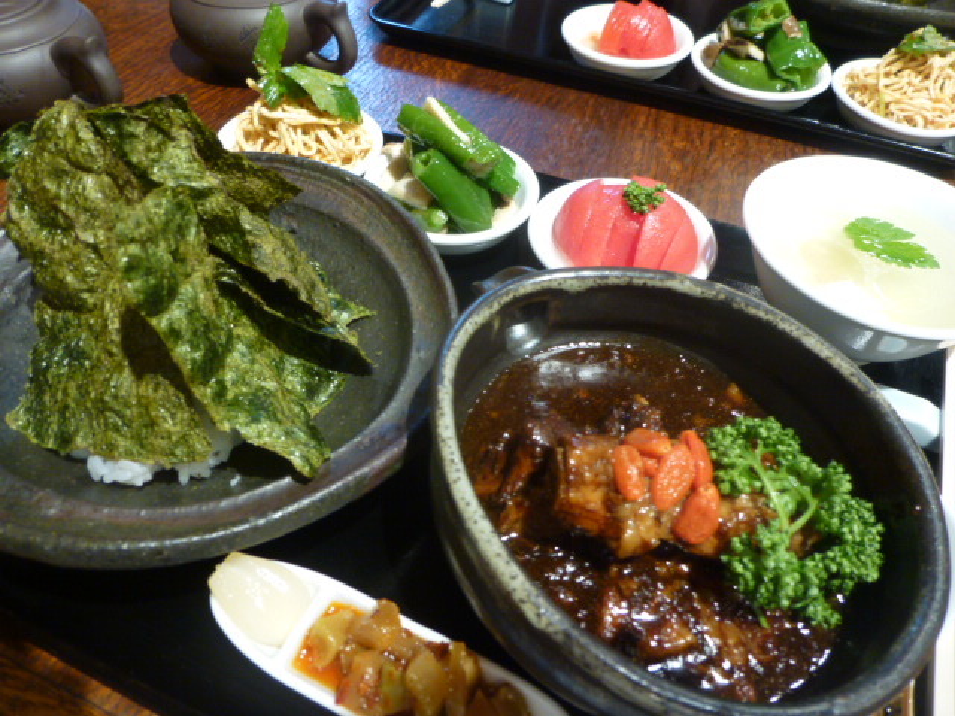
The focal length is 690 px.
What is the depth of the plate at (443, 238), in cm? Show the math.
Opposite edges: (364, 177), (540, 187)
Real size ≈ 9.4 cm
Apparent size = √((540 − 364)² + (187 − 177)²) = 176 px
Depth = focal length × real size ÷ apparent size = 690 × 9.4 ÷ 176 = 36.9 cm
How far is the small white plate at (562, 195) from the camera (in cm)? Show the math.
Opposite edges: (527, 221), (715, 234)
Real size ≈ 9.6 cm
Apparent size = √((715 − 527)² + (234 − 221)²) = 188 px
Depth = focal length × real size ÷ apparent size = 690 × 9.6 ÷ 188 = 35.2 cm
